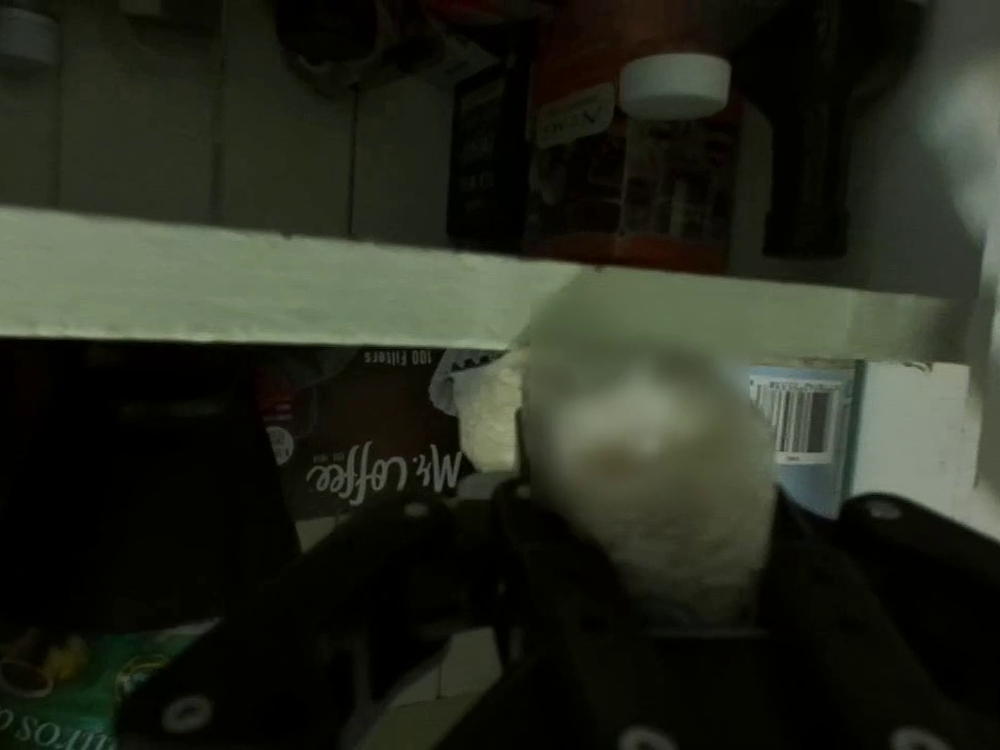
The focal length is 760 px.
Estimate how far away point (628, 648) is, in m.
0.083
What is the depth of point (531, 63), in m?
0.418
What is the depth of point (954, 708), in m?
0.074
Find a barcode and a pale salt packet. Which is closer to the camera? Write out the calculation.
Barcode: at (805, 426), depth: about 29.0 cm
Pale salt packet: at (667, 489), depth: about 11.8 cm
Compare the depths: 11.8 < 29.0
Closer: pale salt packet
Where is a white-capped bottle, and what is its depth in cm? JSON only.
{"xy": [676, 88], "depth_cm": 27.4}
